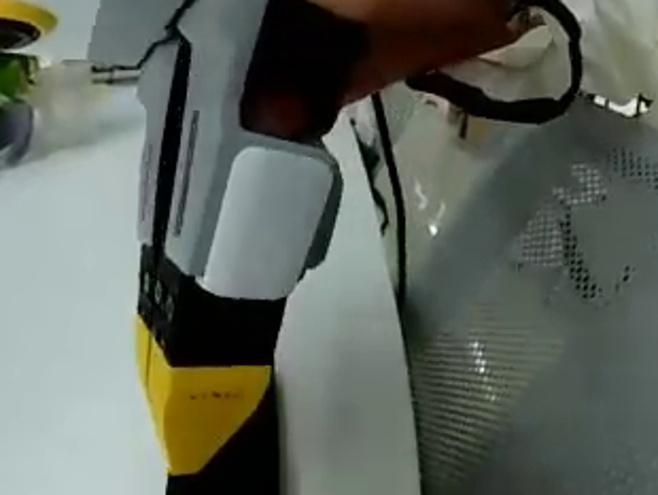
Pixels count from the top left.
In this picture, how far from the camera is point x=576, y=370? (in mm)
Roughly 152 mm.

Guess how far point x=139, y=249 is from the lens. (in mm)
Roughly 290 mm.

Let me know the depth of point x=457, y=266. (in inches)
Roughly 10.1 in.

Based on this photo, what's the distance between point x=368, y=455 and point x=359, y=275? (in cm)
Roughly 14.3 cm.

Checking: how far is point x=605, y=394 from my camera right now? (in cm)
Roughly 13.4 cm.

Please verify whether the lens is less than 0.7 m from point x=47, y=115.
Yes.

